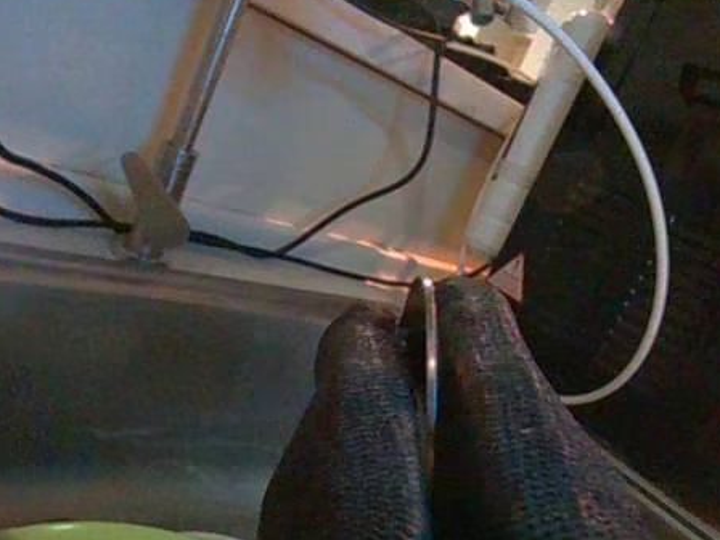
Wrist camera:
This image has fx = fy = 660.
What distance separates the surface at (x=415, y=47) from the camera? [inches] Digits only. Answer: 22.3
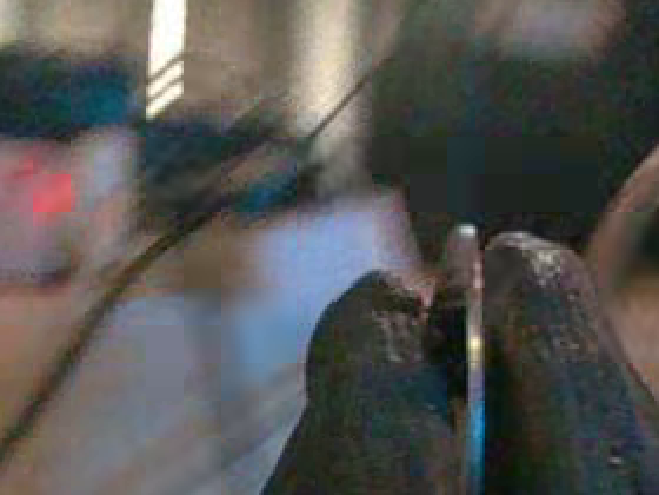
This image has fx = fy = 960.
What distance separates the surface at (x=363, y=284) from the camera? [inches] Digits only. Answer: 3.5
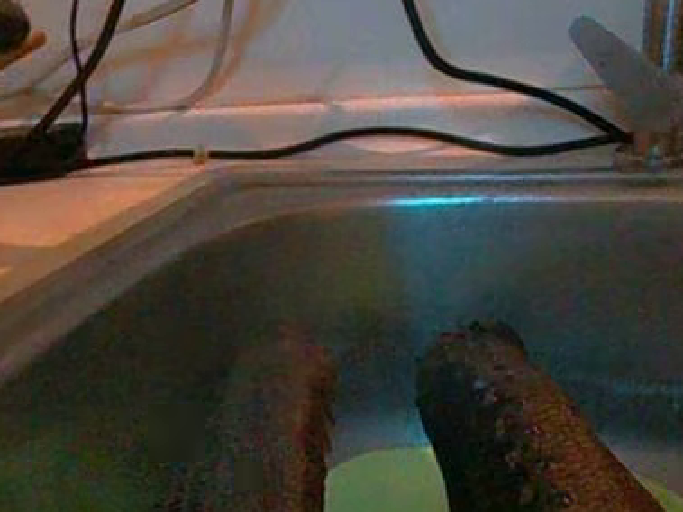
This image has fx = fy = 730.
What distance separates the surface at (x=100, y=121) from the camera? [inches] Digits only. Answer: 21.2
